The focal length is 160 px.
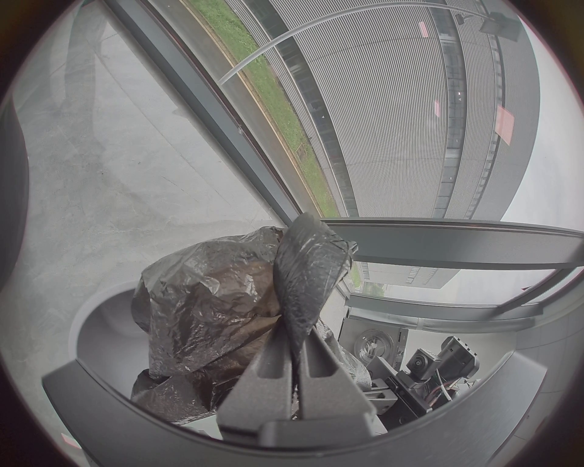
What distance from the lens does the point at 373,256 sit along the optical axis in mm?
555

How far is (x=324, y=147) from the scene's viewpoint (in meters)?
0.433

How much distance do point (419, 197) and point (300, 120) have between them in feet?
1.511

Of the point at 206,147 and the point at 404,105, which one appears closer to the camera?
the point at 404,105

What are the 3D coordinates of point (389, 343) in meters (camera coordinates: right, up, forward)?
(1.111, -1.244, 1.392)

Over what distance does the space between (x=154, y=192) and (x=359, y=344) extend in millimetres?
2155

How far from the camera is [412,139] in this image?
12.07 inches

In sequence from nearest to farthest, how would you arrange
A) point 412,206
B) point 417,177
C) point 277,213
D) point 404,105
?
point 404,105 < point 417,177 < point 412,206 < point 277,213

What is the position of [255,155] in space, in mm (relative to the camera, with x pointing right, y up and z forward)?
(-122, 264, 490)

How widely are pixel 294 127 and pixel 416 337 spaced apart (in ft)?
7.421

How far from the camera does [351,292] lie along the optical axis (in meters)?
1.809

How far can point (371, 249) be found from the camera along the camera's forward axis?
0.570 metres

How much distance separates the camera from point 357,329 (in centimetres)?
170.2

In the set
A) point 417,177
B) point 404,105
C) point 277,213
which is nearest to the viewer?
point 404,105

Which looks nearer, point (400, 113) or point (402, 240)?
point (400, 113)

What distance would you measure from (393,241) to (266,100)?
2.083ft

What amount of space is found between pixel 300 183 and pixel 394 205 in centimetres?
37.1

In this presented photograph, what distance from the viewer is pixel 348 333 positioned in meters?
1.709

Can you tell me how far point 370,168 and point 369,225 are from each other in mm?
262

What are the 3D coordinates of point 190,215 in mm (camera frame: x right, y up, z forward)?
(-267, 48, 372)

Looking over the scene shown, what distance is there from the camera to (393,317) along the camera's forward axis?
1.654 metres

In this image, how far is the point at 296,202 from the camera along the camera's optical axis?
0.687m

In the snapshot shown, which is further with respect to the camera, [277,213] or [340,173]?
[277,213]
